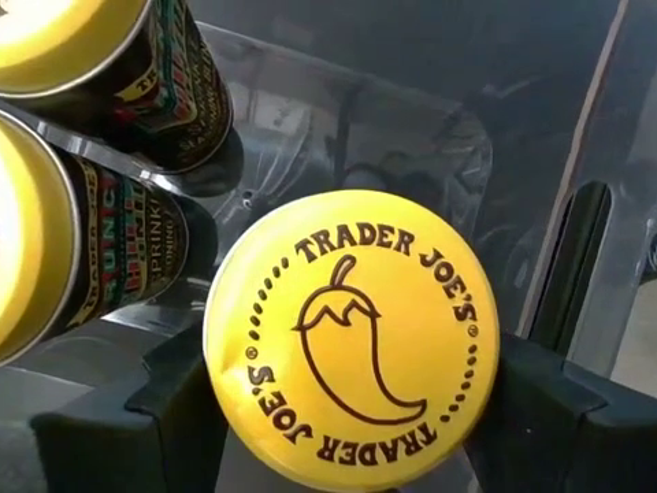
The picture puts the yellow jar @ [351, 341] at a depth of 7.0 centimeters.
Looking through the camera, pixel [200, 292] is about 18.1 centimeters away.
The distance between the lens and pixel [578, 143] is 20.0 centimeters.
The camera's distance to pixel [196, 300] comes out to 18.1 centimeters.
